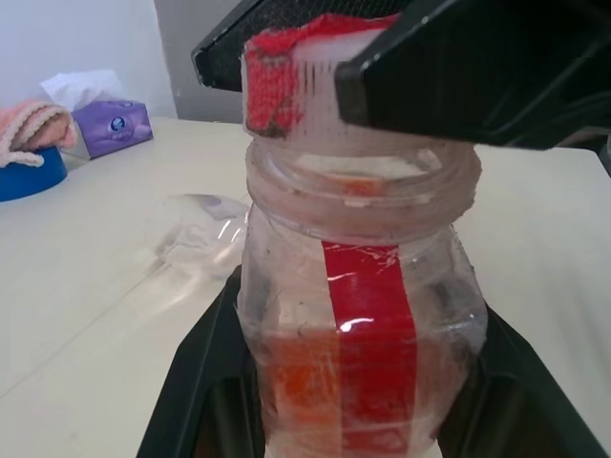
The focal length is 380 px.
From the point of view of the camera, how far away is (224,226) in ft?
0.967

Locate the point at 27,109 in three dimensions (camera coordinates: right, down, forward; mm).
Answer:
(-352, -157, 473)

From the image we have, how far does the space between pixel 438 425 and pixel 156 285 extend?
283 millimetres

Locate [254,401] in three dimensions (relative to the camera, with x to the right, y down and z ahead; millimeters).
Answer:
(-8, 28, 62)

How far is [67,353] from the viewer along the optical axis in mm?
251

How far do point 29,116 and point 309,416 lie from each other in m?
0.570

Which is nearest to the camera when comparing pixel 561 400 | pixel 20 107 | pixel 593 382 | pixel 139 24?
pixel 561 400

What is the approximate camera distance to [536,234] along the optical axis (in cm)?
33.7

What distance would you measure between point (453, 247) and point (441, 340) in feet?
0.054

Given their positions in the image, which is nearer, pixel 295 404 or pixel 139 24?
pixel 295 404

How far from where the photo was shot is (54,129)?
0.508 metres

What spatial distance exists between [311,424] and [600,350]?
25.0cm

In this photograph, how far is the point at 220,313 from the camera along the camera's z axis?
0.223 ft

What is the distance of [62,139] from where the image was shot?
1.716ft

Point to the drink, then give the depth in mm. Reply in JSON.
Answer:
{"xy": [316, 383], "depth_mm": 59}

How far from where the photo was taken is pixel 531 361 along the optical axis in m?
0.060

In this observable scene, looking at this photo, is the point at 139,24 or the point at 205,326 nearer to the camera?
the point at 205,326

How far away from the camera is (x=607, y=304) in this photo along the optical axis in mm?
260
